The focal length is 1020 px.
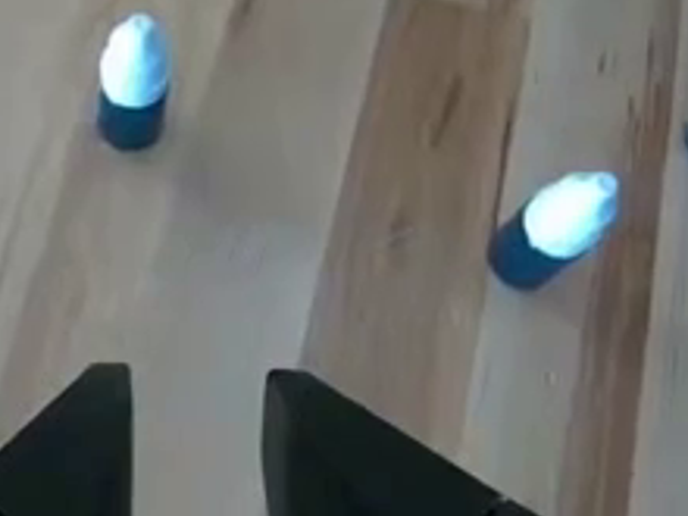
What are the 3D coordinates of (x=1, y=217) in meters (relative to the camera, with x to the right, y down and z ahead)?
(-0.092, -0.011, 0.263)

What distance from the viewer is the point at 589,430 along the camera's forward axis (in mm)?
282

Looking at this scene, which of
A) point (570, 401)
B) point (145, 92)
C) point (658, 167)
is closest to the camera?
point (145, 92)

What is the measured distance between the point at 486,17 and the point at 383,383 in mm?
124

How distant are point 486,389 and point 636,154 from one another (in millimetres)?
89

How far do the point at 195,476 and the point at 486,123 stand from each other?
13.5cm

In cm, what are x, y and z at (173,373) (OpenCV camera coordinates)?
(-4.4, 3.0, 25.9)

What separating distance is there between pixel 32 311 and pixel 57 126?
0.055 meters

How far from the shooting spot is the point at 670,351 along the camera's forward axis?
29.7 cm

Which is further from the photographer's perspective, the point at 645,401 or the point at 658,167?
the point at 658,167

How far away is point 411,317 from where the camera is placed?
282mm

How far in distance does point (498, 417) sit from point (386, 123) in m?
0.089

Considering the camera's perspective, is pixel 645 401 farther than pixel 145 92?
Yes

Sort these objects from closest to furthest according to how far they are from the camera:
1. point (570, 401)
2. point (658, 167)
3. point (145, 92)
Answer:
point (145, 92), point (570, 401), point (658, 167)

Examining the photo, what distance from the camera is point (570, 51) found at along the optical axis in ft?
1.076

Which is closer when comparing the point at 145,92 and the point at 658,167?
the point at 145,92

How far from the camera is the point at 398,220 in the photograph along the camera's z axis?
292 millimetres

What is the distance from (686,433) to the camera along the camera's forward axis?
289 millimetres

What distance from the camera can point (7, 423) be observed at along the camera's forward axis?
0.244 m

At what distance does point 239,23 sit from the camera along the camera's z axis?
30.4 cm

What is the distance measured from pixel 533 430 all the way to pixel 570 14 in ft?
0.439

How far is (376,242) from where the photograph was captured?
0.288 meters

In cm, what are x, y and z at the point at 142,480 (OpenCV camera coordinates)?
(-5.0, 5.5, 24.7)
